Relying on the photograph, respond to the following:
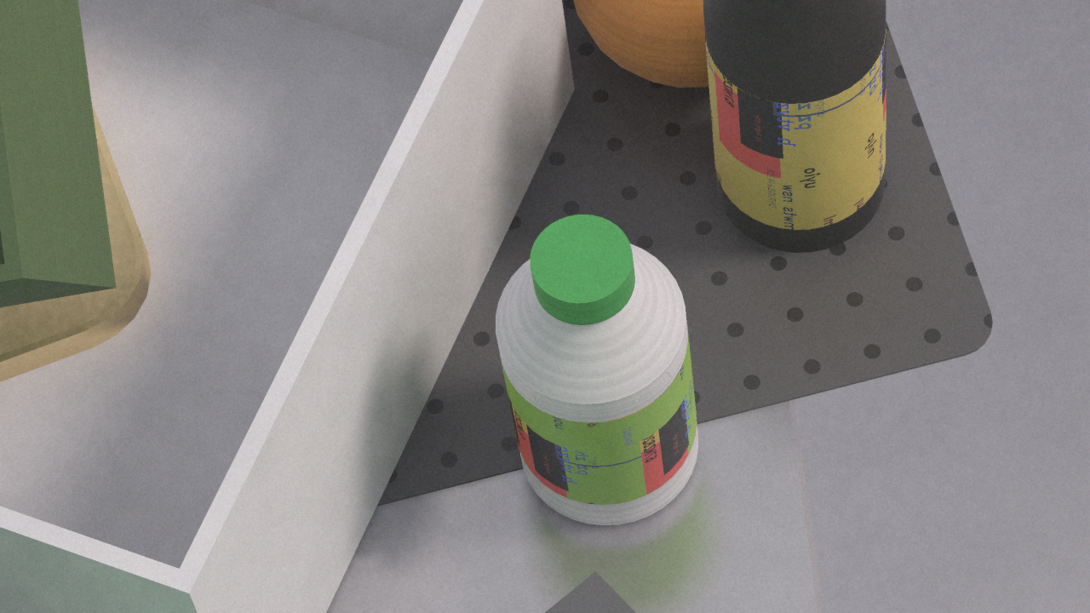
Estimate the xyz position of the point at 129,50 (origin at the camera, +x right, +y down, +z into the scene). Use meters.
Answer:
(-0.145, -0.089, 1.164)

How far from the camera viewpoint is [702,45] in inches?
42.92

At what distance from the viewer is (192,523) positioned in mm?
1071

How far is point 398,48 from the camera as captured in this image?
1155 mm

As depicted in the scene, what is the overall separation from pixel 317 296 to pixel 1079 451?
3.706 feet

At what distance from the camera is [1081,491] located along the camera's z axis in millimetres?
2015

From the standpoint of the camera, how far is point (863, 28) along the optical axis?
101.3 cm

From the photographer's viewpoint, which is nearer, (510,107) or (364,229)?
(364,229)

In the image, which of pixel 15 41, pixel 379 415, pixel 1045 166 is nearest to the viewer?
pixel 15 41

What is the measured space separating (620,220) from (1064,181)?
41.44 inches

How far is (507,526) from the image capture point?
1065 mm

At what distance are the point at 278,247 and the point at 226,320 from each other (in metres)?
0.032

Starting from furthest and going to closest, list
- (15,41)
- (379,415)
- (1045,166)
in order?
(1045,166) > (379,415) > (15,41)

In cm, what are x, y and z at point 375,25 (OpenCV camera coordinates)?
(-5.8, -9.6, 114.8)

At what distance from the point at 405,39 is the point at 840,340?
0.614 ft

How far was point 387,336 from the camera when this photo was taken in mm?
1028

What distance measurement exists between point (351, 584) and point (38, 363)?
0.133 metres

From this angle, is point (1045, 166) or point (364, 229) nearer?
point (364, 229)

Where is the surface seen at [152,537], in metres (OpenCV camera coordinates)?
(-0.126, 0.074, 1.069)

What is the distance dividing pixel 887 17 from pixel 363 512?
1.198m

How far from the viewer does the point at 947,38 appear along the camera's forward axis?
2184mm

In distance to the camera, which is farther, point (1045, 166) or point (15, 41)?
point (1045, 166)

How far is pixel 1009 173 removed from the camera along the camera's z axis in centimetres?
212.9
